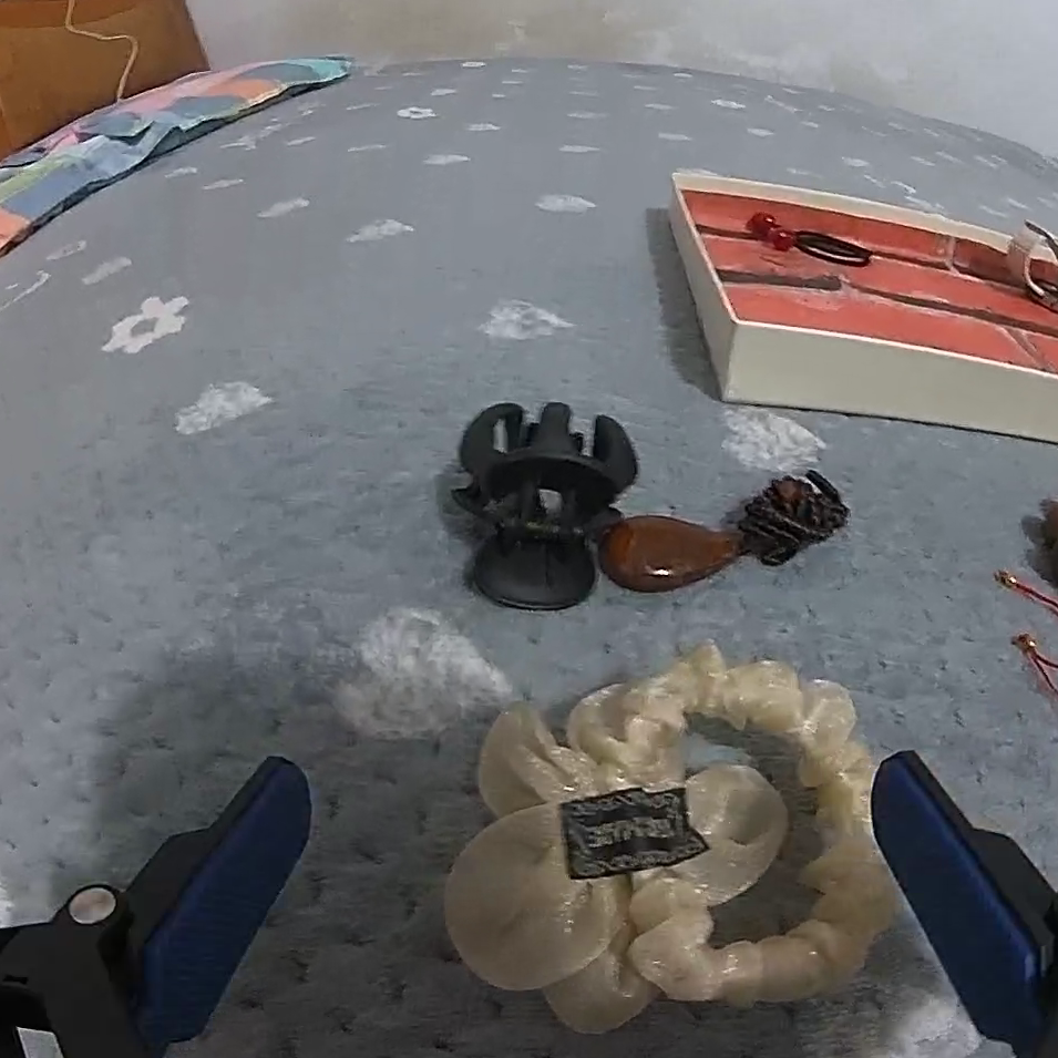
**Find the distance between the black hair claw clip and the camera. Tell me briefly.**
About 16.9 cm from the camera.

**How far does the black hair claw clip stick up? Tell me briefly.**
It stands 3.4 cm high.

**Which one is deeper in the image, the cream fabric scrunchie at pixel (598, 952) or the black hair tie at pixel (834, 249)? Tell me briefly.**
the black hair tie

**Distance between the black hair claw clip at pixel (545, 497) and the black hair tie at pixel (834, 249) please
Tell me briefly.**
33.5 cm or so.

